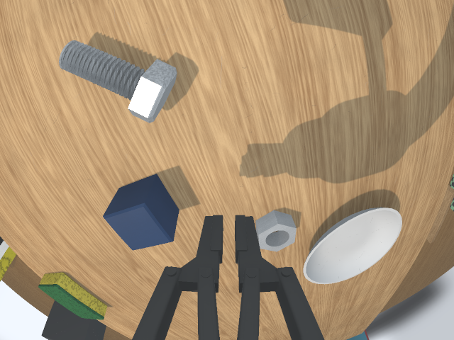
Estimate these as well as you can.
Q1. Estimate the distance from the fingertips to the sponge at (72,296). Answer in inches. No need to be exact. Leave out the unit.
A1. 12

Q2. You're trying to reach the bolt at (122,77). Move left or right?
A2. left

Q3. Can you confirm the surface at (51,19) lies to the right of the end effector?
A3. no

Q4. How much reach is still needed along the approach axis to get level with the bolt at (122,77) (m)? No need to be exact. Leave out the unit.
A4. 0.02

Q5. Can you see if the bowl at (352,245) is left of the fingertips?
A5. no

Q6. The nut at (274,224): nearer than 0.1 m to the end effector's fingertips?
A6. yes

